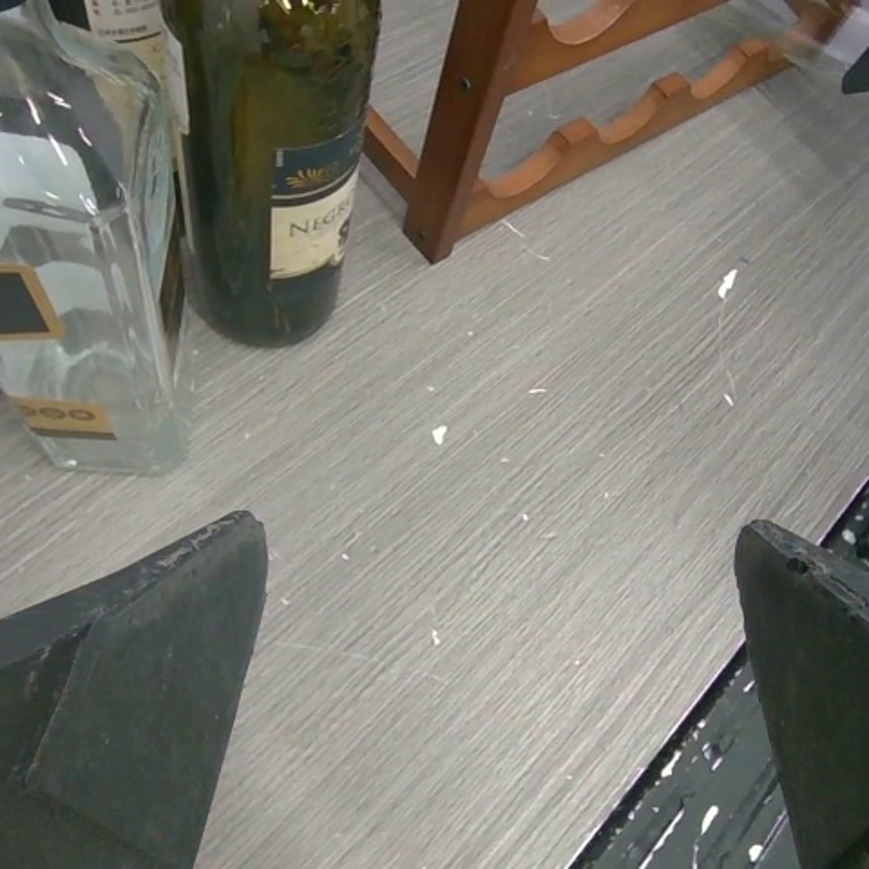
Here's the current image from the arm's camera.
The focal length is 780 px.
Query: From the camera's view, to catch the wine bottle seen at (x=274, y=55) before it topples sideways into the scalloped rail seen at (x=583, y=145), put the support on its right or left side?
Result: right
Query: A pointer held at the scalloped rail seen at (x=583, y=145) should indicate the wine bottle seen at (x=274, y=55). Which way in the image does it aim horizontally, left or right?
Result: left
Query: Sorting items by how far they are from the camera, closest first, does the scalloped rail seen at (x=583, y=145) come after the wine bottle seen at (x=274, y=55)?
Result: yes
